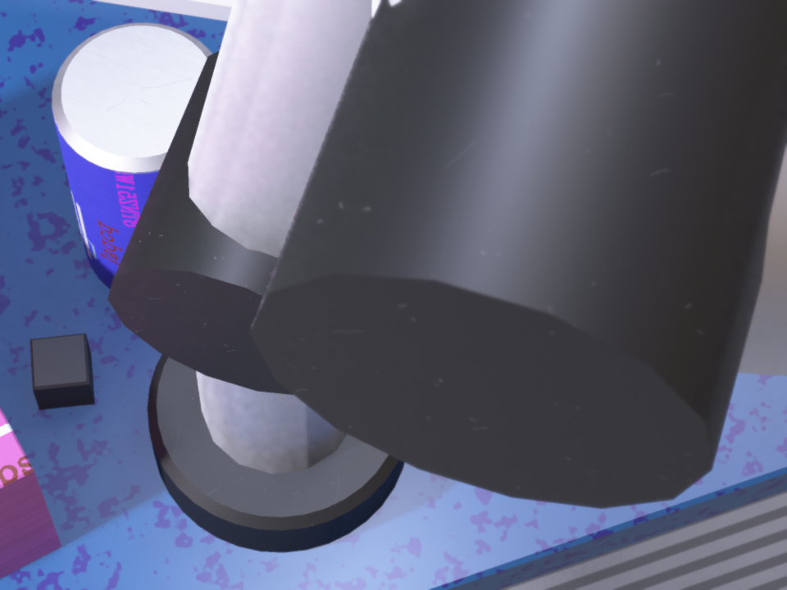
Operator: What's the camera depth reading for point [161, 50]? Measure in millimeters. Reply in plain English.
Robot: The camera is 761 mm from point [161, 50].
Operator: depth from camera for point [71, 382]
Measure in millimeters. Reply in plain English.
Robot: That's 808 mm.
Operator: Looking at this photo, what's the depth of the cube seen at [61, 371]? Measure in millimeters. Reply in plain English.
Robot: 810 mm.
Operator: Please tell me the depth of point [439, 514] as seen from the camera. Measure in millimeters. Reply in plain English.
Robot: Roughly 812 mm from the viewpoint.
Operator: Measure point [194, 515] to the cube seen at [61, 371], straight line. Measure in millimeters. Reply in plain English.
Robot: Around 80 mm.
Operator: Point [194, 515] — depth? Measure in millimeters. Reply in plain English.
Robot: 794 mm or so.
Operator: How far back from the lens is point [37, 544]? Measure in millimeters. Reply in plain English.
Robot: Somewhere near 785 mm.
